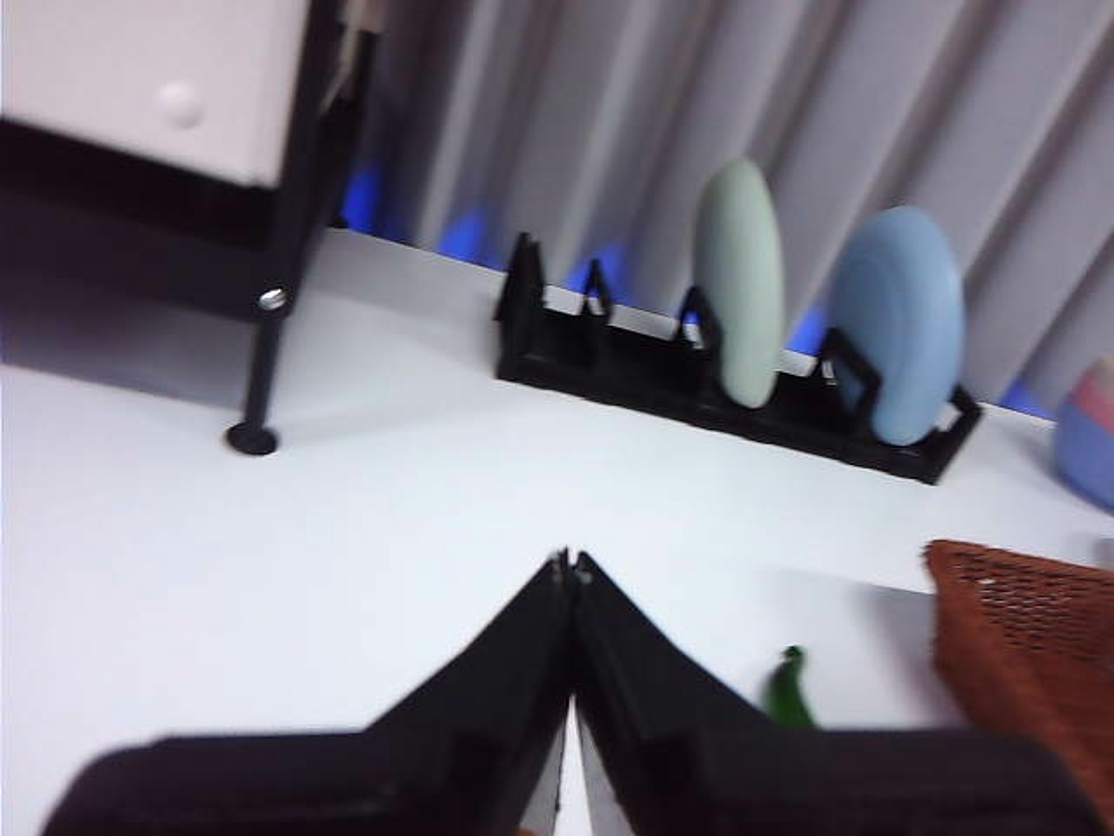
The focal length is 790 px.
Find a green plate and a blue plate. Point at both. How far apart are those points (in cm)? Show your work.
Green plate: pixel (740, 281), depth ~ 56.1 cm
Blue plate: pixel (897, 321), depth ~ 61.3 cm
Offset across the image ~ 13.4 cm
Depth offset = 61.3 - 56.1 = 5.2 cm
Distance = sqrt(offset across the image**2 + depth offset**2) = sqrt(13.4**2 + 5.2**2) = 14.4 cm
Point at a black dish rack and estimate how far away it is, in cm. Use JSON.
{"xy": [644, 370], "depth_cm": 65.1}
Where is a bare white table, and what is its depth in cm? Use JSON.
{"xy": [350, 542], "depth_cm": 40.4}
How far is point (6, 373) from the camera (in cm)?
42.1
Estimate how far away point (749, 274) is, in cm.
55.5
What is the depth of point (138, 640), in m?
0.32
